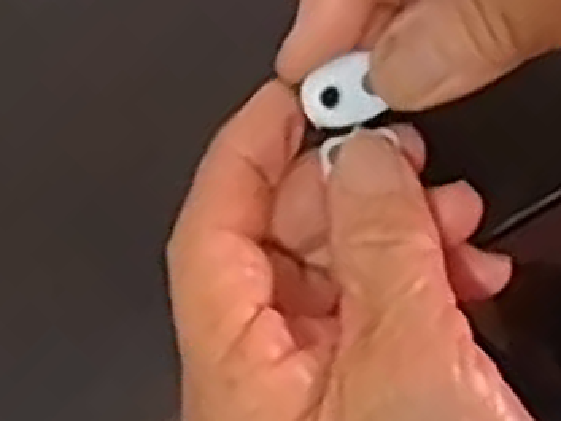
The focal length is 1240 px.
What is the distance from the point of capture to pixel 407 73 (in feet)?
0.88

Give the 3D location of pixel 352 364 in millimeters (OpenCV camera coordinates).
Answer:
(14, 30, 241)

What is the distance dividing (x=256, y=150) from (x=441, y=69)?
0.04 meters

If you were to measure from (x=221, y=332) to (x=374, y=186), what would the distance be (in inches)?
1.91

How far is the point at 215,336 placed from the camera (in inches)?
9.61

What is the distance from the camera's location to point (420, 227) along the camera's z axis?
0.852ft

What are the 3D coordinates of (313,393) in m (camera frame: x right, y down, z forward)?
(0.006, 0.035, 0.239)

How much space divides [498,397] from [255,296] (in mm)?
53

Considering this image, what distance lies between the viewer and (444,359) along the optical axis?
9.41 inches

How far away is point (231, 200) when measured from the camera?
26.0 cm

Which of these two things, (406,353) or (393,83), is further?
(393,83)

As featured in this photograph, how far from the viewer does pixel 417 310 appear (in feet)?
0.80

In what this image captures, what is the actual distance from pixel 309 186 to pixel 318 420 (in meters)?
0.06

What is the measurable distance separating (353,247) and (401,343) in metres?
0.03

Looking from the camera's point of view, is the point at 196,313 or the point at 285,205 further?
the point at 285,205

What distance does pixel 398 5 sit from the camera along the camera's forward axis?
28.4cm

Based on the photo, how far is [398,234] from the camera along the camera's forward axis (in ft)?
0.84

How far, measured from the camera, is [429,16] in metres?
0.27

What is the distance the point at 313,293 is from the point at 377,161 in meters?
0.03

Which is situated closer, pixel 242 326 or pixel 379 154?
pixel 242 326

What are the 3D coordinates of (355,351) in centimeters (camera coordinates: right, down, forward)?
(1.5, 2.8, 24.3)
